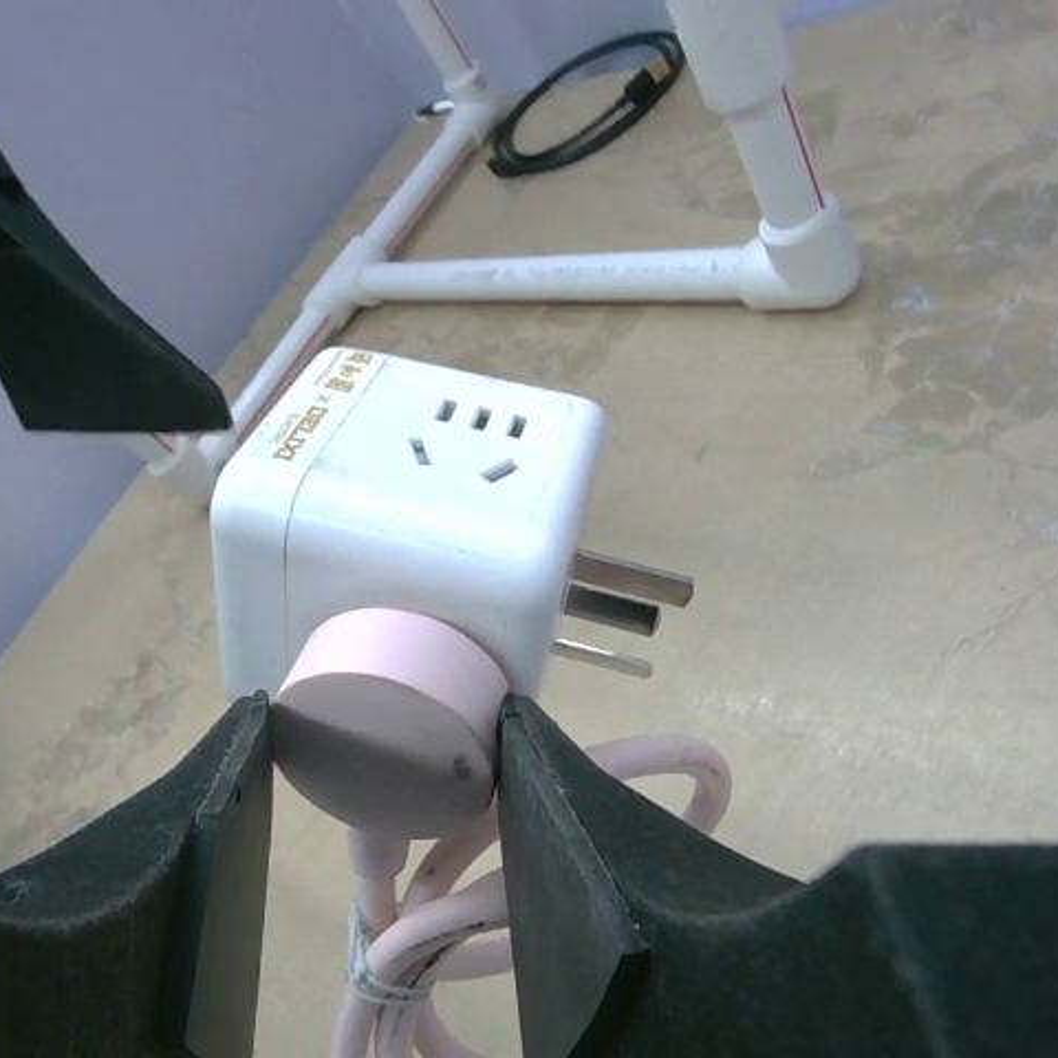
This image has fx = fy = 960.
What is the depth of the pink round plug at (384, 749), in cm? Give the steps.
Real size ≈ 3.4 cm
Opposite edges: (373, 832), (403, 612)
Size in pixels = √((403 - 373)² + (832 - 612)²) = 222 px
Distance from the camera = focal length · real size / size in pixels = 960 · 3.4 / 222 = 14.7 cm
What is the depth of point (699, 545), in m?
0.397
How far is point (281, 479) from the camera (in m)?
0.145
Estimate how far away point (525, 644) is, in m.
0.143
